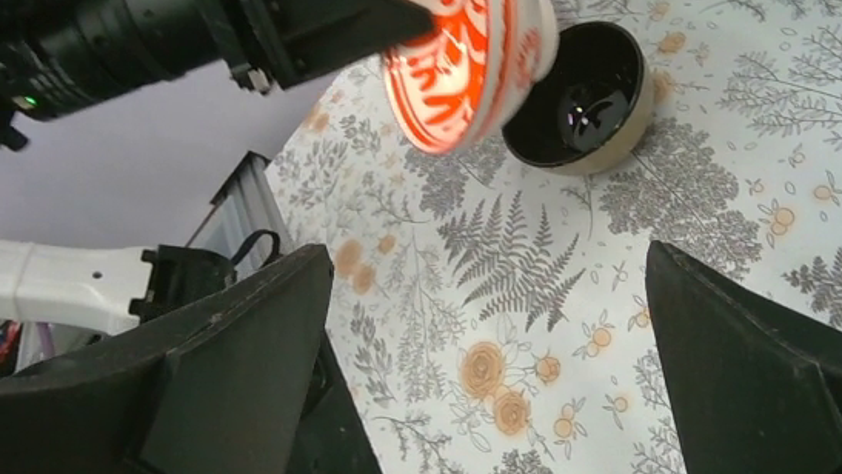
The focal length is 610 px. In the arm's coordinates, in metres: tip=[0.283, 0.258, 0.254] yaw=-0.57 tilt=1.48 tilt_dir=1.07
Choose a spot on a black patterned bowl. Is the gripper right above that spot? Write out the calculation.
Black patterned bowl: pixel (587, 114)
Where the gripper would land: (772, 420)
Gap right in the picture ≈ -0.074 m
Gap up in the picture ≈ 0.221 m
Picture right, in the arm's axes = (cos(yaw), sin(yaw)) = (cos(-0.57), sin(-0.57)) = (0.842, -0.540)
Picture up, in the arm's axes = (-sin(yaw), cos(yaw)) = (0.540, 0.842)
Move = gap right × picture right + gap up × picture up = -0.074 × (0.842, -0.540) + 0.221 × (0.540, 0.842) = (0.057, 0.226) m
New position = tip + move = (0.283, 0.258) + (0.057, 0.226) = (0.340, 0.484) m
Length of the move = √(0.057² + 0.226²) = 0.233 m
Lined up (within 0.02 m)? 0.233 ≥ 0.02, so no
